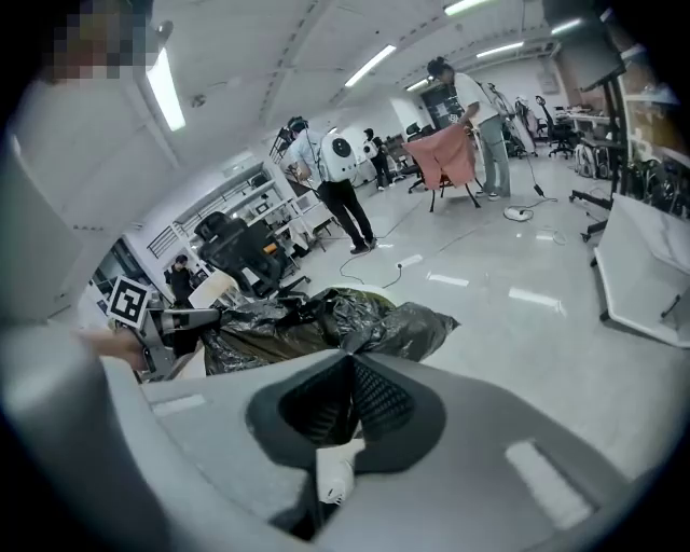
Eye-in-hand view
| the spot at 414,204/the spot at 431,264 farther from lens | the spot at 414,204 |
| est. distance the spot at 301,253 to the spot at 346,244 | 1.07 metres |
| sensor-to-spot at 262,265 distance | 1.38 metres |
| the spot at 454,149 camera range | 1.16 metres |
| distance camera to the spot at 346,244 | 2.38 metres |
